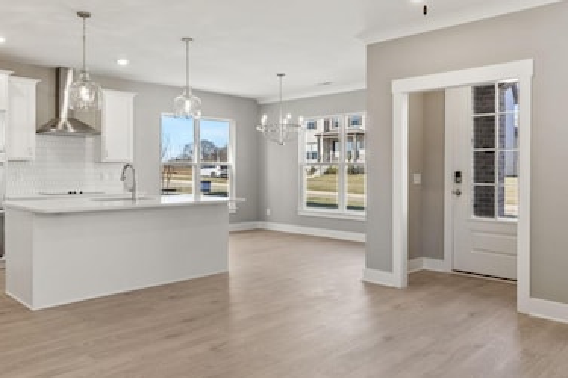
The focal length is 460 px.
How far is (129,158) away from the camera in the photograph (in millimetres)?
7224

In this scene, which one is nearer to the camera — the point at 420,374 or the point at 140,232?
the point at 420,374

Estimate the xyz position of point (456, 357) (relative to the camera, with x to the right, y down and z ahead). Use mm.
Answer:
(1132, 1137, 3318)

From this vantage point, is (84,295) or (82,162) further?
(82,162)

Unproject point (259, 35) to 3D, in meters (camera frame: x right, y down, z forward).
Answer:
(-0.30, -1.74, 5.26)

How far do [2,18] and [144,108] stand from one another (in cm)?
351

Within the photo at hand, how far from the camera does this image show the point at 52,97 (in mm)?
6384

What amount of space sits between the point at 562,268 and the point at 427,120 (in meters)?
2.58

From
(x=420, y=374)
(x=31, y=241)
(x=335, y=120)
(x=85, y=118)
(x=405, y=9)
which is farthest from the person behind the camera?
(x=335, y=120)

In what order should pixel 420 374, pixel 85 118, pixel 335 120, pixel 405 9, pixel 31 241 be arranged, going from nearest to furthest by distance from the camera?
pixel 420 374 → pixel 31 241 → pixel 405 9 → pixel 85 118 → pixel 335 120

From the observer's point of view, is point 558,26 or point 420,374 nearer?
point 420,374

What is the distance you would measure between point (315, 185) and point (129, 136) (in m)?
3.78

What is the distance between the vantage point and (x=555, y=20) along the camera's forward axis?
14.0 ft

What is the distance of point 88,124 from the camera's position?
659 cm

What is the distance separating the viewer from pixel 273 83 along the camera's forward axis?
823 centimetres

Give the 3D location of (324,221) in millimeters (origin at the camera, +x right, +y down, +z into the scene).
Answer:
(721, 619, 8997)

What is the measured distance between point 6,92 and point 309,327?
4802 mm

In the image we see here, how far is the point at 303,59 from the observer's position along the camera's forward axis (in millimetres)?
6537

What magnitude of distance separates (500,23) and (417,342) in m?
2.96

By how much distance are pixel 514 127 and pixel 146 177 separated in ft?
17.7

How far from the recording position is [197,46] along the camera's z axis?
5.55 meters

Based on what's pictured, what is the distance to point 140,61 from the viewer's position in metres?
6.20

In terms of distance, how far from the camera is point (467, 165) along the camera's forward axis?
5.98 meters
